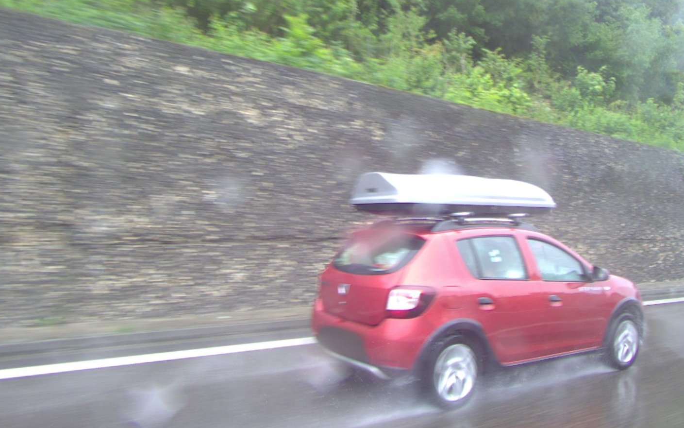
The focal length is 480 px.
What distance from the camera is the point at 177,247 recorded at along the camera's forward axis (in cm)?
691

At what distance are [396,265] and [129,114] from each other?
16.5ft

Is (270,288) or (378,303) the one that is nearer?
(270,288)

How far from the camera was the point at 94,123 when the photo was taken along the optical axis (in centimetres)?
673

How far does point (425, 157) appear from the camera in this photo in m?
10.0

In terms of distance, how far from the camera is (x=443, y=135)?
10546mm

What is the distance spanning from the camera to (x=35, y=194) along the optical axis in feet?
20.0

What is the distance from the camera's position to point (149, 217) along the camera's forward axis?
22.3 feet

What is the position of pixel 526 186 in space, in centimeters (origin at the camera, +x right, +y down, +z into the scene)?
(449, -63, 1172)

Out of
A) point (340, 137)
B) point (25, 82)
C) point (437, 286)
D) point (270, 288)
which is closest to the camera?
point (270, 288)

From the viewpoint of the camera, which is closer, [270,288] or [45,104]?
[270,288]

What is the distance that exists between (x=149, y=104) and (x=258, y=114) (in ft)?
5.79

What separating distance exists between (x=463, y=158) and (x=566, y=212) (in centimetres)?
351

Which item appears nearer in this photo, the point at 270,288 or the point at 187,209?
the point at 270,288

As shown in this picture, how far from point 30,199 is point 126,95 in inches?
77.1

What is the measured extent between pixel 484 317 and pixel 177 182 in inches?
196

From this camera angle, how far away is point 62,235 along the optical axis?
20.3ft

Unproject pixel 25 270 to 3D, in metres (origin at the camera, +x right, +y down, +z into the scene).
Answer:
(-3.92, 0.68, 5.83)

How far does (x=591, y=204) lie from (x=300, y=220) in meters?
11.7

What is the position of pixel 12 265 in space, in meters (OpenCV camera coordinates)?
(-4.04, 0.61, 5.77)

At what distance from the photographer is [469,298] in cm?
404

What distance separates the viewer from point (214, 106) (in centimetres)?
777

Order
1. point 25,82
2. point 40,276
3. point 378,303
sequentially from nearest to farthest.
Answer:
point 378,303, point 40,276, point 25,82
